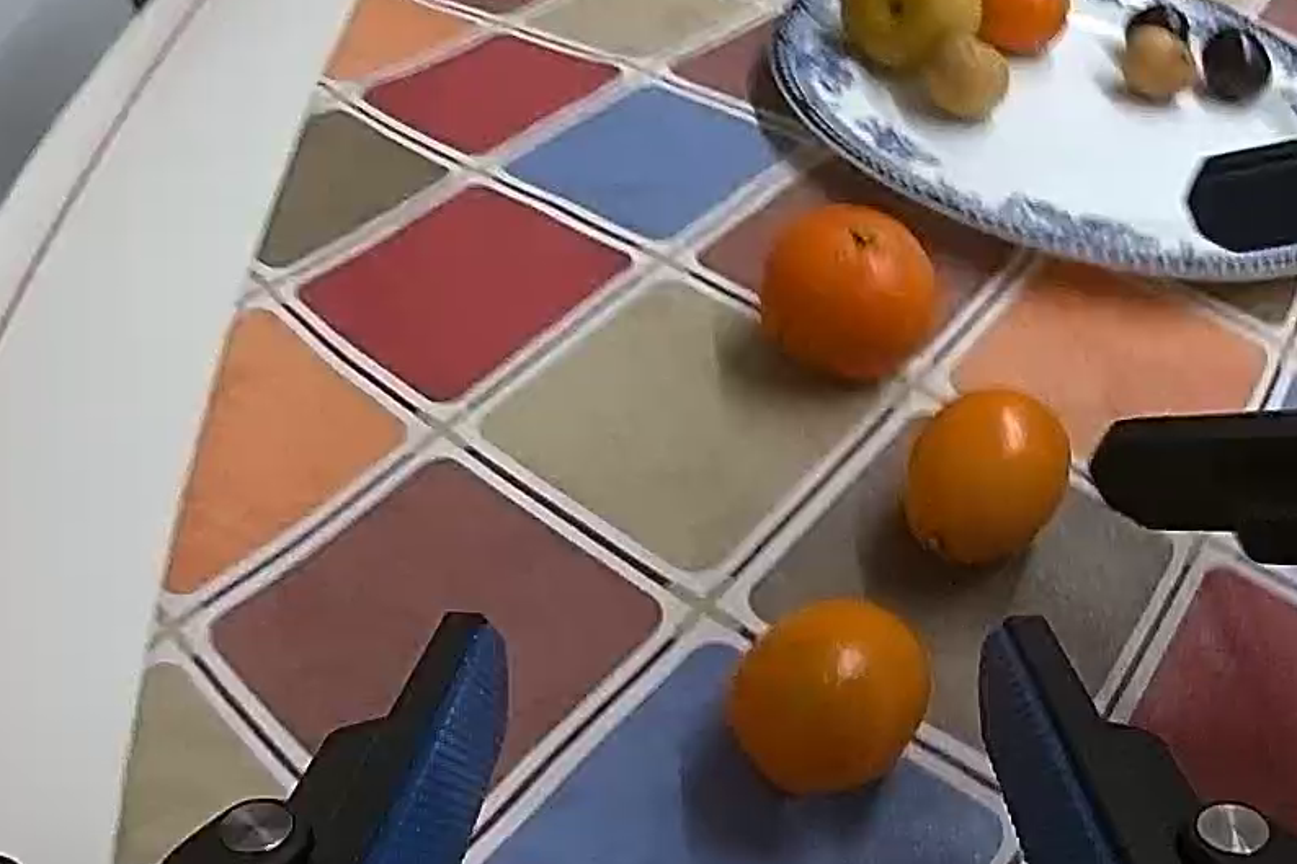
**Imagine someone sliding the blue-and-white plate @ [1085, 172] over to the small fruit @ [832, 688]. Right or left, in the image?**
left

**In this wrist-camera image, is the small fruit @ [832, 688] closer to the camera than the blue-and-white plate @ [1085, 172] or farther from it?**
closer

**Say whether the small fruit @ [832, 688] appears up or down from the blue-and-white plate @ [1085, 172] in the image.**
down

**Is the small fruit @ [832, 688] broader than 3 inches? (yes/no)**
no

